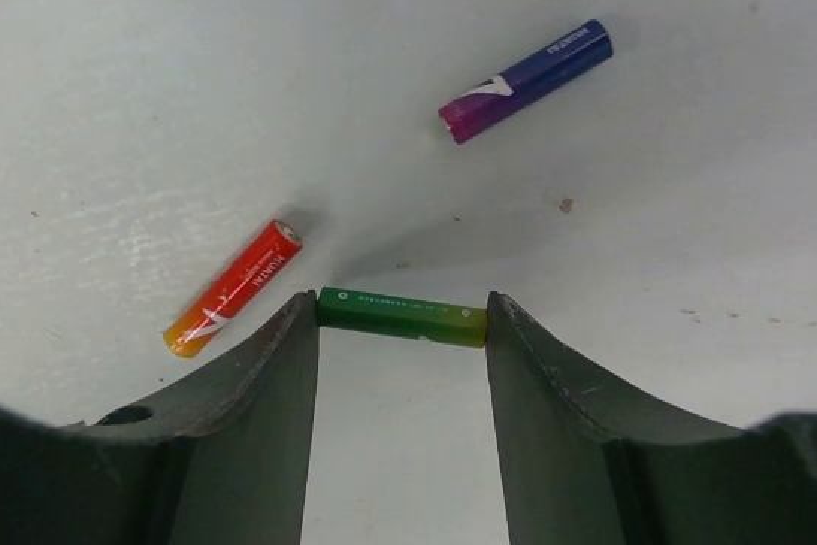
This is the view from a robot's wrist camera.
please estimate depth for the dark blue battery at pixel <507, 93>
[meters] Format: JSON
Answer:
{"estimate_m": 0.136}
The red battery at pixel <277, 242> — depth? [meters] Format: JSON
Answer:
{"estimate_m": 0.143}
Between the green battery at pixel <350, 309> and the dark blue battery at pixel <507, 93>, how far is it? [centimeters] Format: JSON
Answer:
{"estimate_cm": 6.5}
